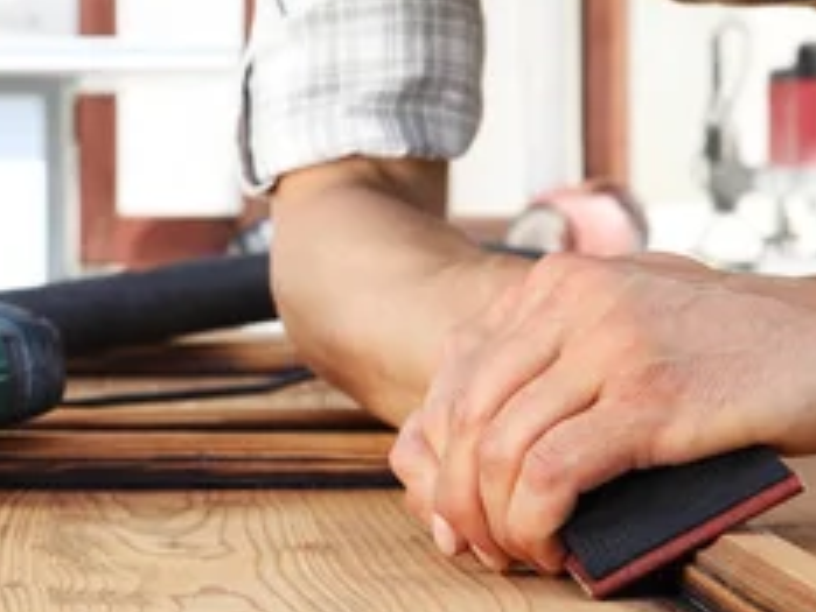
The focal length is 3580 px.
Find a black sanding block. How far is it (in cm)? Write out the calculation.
Position in the image: (667, 515)
Endpoints: (569, 557), (786, 466)
Apparent size = sqrt((786 - 569)**2 + (557 - 466)**2) = 235 px
True size ~ 8.8 cm
Distance = focal length * true size / apparent size = 3580 * 8.8 / 235 = 134.1 cm
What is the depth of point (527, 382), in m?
1.361
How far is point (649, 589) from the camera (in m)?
1.329
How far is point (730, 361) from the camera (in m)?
1.346
